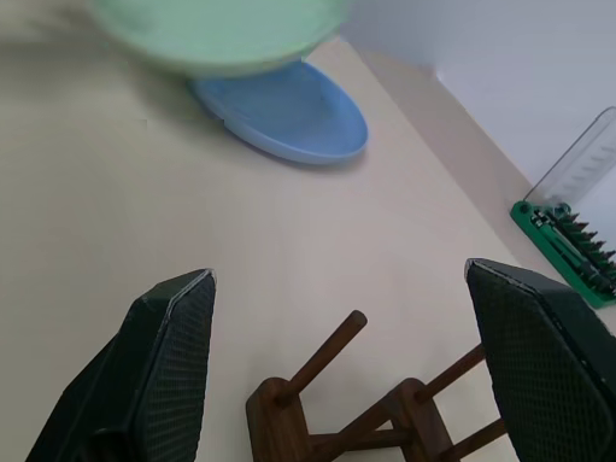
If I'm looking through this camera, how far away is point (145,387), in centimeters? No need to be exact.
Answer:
The depth is 6 cm.
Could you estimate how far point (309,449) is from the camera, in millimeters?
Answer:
Close to 224 mm.
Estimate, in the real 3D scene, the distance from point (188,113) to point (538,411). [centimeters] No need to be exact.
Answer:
roughly 36 cm
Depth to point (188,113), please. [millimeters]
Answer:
The camera is 384 mm from point (188,113).
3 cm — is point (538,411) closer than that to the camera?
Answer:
no
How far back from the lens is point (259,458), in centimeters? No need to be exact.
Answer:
That's 22 cm.
